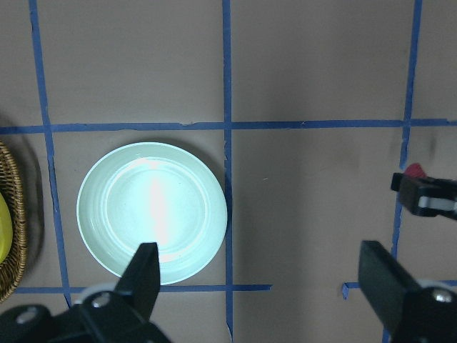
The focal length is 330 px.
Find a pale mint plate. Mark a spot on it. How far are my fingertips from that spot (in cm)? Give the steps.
Where the fingertips would meet: pixel (258, 251), depth ~ 15.9 cm
Pale mint plate: pixel (148, 192), depth ~ 45.3 cm
Forward = object depth - fingertip depth = 45.3 - 15.9 = 29.4 cm
Right of the fingertips ~ -12.8 cm
Down from the fingertips ~ -0.8 cm
Straight-line distance = sqrt(forward**2 + right**2 + down**2) = sqrt(29.4**2 + (-12.8)**2 + (-0.8)**2) = 32.1 cm
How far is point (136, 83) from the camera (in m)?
0.431
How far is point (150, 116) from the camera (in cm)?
43.9
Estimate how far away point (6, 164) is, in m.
0.433
